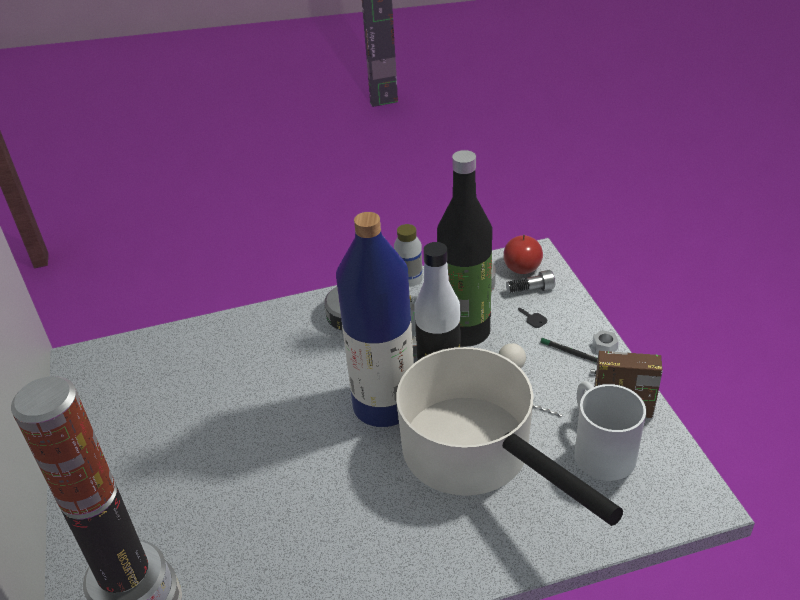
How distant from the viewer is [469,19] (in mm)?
3907

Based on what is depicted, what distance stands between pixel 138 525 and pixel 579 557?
1.755 ft

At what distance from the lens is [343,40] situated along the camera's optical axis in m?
3.808

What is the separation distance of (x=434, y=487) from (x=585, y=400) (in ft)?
0.713

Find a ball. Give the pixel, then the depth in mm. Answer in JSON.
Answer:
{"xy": [514, 353], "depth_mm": 1224}

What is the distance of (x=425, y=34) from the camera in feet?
12.501

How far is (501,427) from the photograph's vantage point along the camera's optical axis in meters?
1.166

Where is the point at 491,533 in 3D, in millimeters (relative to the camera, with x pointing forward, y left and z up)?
(1047, -109, -279)

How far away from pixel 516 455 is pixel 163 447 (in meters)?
0.478

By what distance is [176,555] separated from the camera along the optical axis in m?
1.046

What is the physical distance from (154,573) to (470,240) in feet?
1.861

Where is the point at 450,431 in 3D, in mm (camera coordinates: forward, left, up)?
(1166, -67, -175)

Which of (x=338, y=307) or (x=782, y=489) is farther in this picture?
(x=782, y=489)

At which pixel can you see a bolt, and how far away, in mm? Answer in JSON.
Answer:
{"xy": [533, 282], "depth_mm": 1363}

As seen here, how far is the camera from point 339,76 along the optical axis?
3.546 m

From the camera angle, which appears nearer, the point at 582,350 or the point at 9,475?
the point at 9,475

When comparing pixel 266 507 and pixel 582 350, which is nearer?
pixel 266 507

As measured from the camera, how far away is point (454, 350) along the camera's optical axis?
3.790 feet

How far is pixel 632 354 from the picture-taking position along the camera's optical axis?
113.5cm
